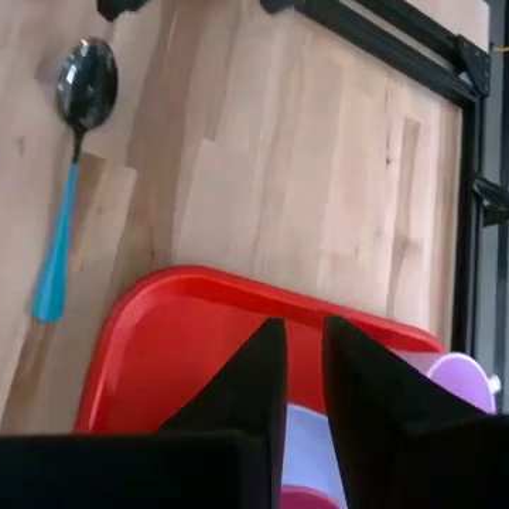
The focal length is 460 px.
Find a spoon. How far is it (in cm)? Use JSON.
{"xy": [86, 82], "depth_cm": 32.0}
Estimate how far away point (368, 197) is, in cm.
46.6
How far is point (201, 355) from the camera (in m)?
0.353
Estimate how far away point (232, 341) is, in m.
0.367
